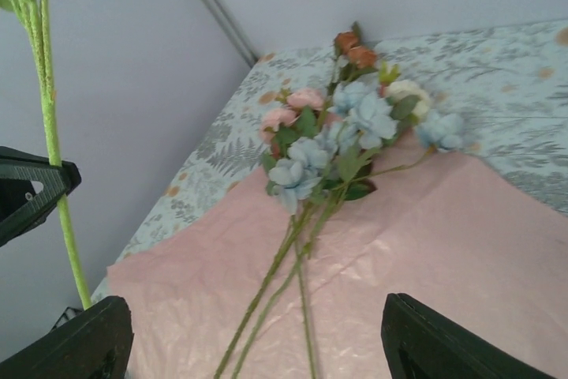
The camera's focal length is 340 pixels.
how far till the fingertips are even with the leaf @ x=401, y=110
394 millimeters
What's the distance between the gripper's fingertips and the pink sheet @ x=448, y=238?
355 millimeters
Where is the leaf @ x=401, y=110 left-right relative to the gripper fingers, and how far?
188 millimeters right
